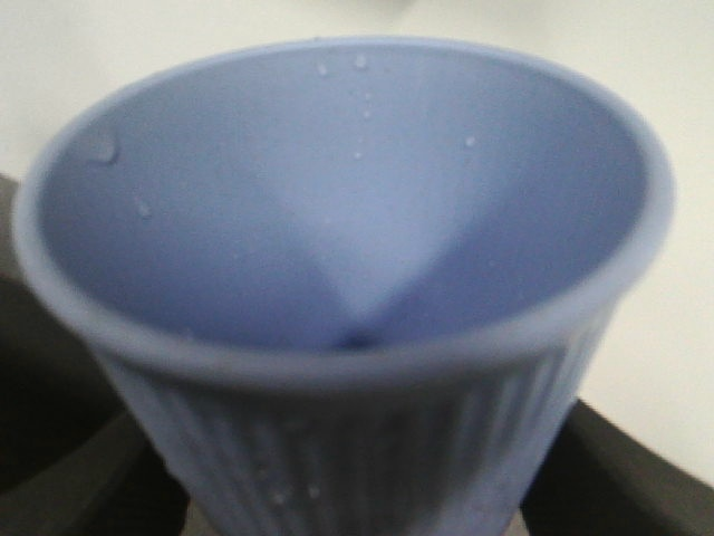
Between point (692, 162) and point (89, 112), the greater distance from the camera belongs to point (692, 162).
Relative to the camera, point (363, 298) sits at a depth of 128 millimetres.
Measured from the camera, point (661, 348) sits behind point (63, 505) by 317 millimetres.
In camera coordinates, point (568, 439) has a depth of 78 millimetres.
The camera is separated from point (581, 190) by 82 millimetres.
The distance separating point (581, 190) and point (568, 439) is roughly 36 millimetres.
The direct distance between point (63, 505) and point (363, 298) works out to 75 millimetres.
